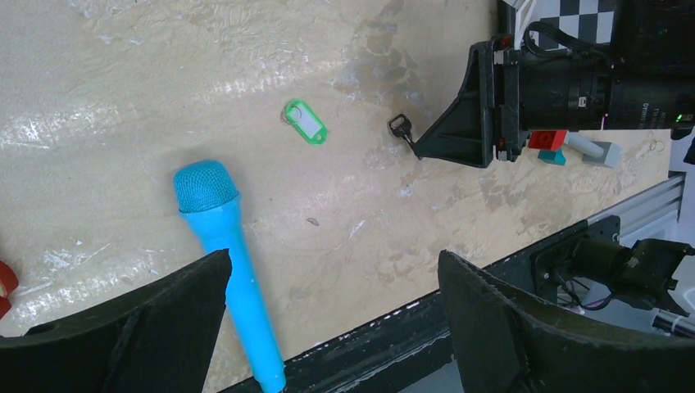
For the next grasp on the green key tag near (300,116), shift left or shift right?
left
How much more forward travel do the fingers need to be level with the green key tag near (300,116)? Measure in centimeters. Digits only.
19.1
